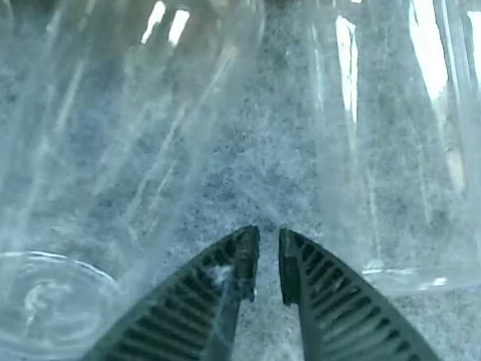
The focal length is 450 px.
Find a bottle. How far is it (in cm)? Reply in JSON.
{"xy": [155, 25], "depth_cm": 14.0}
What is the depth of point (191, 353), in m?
0.084
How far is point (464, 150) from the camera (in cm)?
14.2
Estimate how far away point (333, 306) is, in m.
0.096
